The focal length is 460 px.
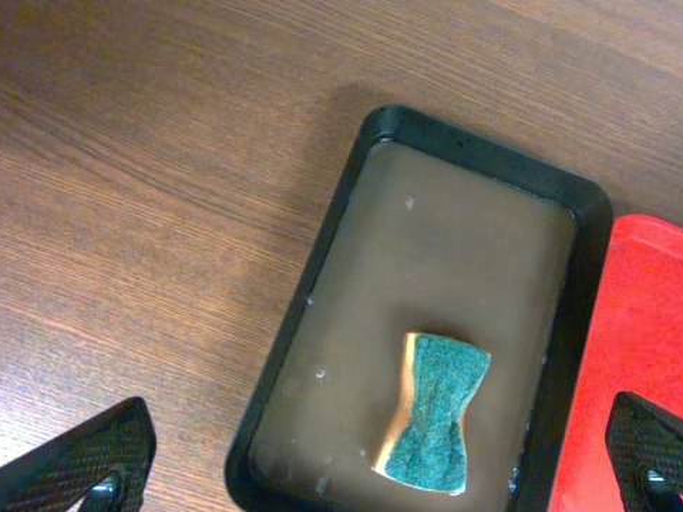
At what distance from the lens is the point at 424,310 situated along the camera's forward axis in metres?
0.32

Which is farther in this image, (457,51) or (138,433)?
(457,51)

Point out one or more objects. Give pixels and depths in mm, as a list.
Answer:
- sponge (436, 413): 285 mm

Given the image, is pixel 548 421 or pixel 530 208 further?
pixel 530 208

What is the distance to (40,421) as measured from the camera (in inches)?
11.76

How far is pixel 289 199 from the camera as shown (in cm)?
34.0

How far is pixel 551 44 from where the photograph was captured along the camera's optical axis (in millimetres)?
387

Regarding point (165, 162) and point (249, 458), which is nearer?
point (249, 458)

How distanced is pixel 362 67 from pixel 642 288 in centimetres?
28.1

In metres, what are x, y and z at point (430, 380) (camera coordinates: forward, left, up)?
(0.290, -0.057, -0.079)

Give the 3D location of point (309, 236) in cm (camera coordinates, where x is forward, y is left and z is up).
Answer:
(33.4, 2.2, 1.4)

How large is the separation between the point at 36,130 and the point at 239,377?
0.744 ft

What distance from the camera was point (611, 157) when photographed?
0.36m

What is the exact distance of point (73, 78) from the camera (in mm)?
356

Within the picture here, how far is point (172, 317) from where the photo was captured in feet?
1.04

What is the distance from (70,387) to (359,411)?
0.596 ft

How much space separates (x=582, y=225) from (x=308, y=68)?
0.25m

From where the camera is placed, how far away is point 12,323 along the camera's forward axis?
1.024 feet
